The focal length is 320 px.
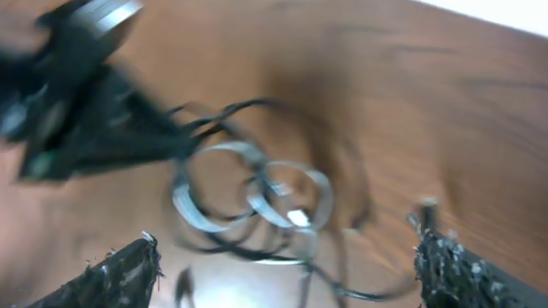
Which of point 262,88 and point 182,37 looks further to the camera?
point 182,37

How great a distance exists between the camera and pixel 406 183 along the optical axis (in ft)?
1.197

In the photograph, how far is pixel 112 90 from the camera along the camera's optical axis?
185 millimetres

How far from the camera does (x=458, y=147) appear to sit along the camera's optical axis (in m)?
0.365

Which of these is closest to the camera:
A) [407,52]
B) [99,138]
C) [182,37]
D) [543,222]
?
[99,138]

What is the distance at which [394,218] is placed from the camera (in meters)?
0.354

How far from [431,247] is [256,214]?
0.323 metres

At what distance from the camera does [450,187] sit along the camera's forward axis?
35.1cm

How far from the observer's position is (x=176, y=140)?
0.726 feet

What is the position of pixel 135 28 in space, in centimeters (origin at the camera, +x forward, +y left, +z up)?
(58.6, 25.8, 23.4)

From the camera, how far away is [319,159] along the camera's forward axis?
0.402 m

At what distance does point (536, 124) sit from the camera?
1.155ft

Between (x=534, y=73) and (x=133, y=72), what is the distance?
58.9 centimetres

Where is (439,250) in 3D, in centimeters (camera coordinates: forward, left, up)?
(8.2, -4.4, -2.5)

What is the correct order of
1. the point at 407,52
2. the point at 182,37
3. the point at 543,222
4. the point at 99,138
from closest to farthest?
the point at 99,138
the point at 543,222
the point at 407,52
the point at 182,37

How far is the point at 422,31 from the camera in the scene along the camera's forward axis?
433 mm

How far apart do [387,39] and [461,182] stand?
0.222 metres

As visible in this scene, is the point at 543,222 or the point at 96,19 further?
the point at 543,222

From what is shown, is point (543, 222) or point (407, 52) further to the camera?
point (407, 52)

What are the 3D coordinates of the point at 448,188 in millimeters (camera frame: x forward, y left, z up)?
(351, -198, -39)

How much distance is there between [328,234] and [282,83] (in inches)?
8.81

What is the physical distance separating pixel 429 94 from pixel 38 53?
0.398 metres

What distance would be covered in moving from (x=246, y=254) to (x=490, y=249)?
26.7 cm
